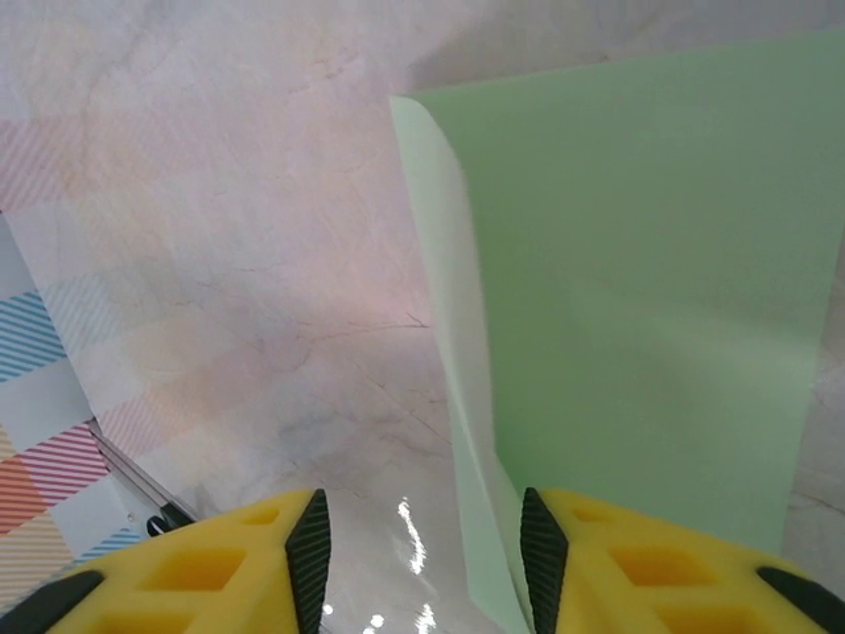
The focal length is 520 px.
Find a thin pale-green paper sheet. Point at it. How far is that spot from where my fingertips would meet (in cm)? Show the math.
Where the fingertips would meet: at (424, 514), depth ≈ 9.3 cm
Thin pale-green paper sheet: at (629, 221), depth ≈ 11.2 cm
Forward = object depth − fingertip depth = 11.2 − 9.3 = 1.9 cm
Right of the fingertips ≈ 4.5 cm
Down from the fingertips ≈ -5.6 cm
Total distance = √(forward² + right² + down²) = √(1.9² + 4.5² + (-5.6)²) = 7.4 cm
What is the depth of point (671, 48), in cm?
9.4
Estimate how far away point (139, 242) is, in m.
0.30
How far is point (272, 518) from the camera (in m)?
0.08
